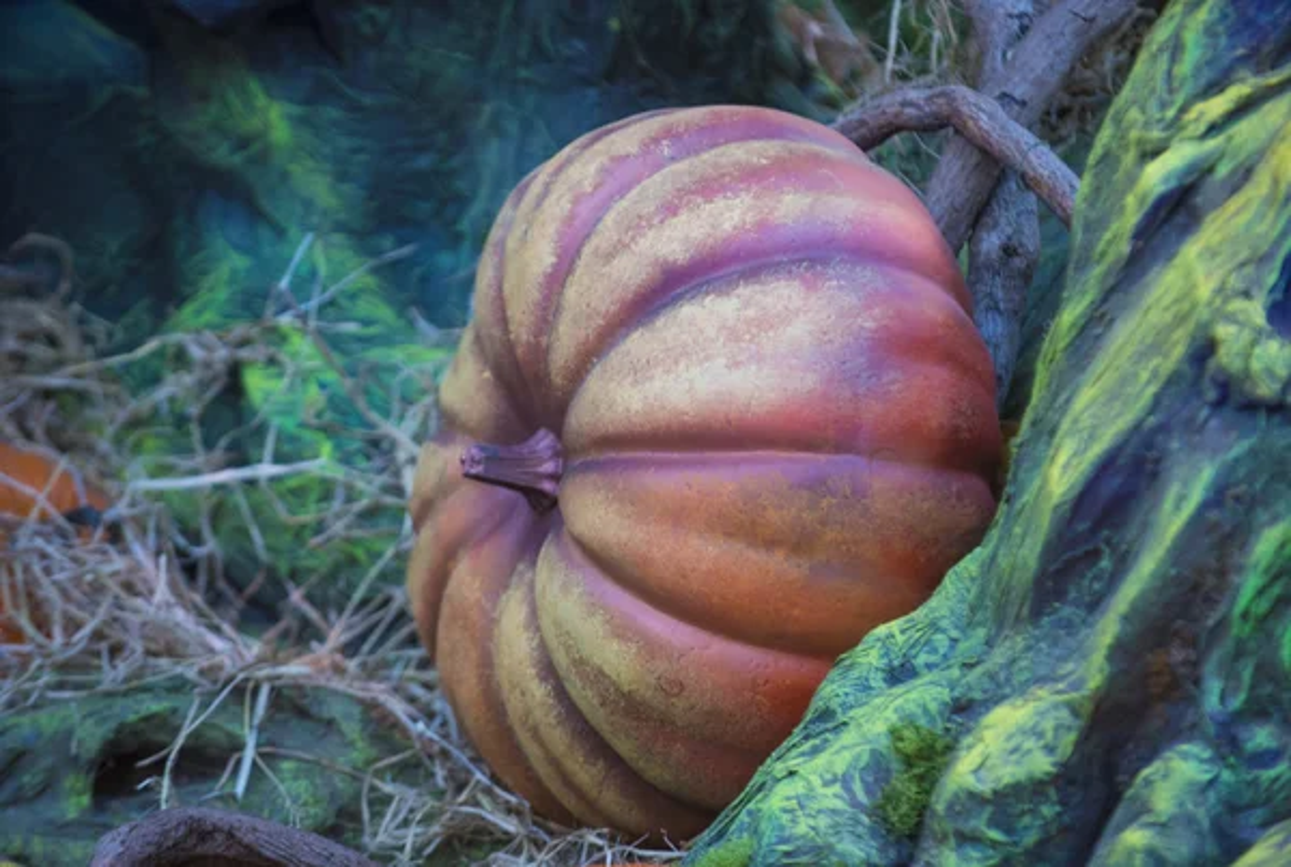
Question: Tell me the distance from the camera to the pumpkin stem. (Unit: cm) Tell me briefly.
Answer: It's about 117.6 centimetres away.

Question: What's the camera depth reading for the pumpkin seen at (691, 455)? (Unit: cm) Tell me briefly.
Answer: Approximately 109.9 centimetres.

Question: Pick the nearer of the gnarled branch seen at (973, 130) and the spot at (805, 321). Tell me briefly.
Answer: The spot at (805, 321) sits closer.

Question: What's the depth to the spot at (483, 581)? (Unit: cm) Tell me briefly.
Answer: Roughly 123.0 centimetres.

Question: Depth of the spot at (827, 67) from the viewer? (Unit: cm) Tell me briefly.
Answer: About 162.3 centimetres from the camera.

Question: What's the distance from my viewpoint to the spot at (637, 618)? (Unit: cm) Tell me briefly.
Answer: The spot at (637, 618) sits about 111.1 centimetres away.

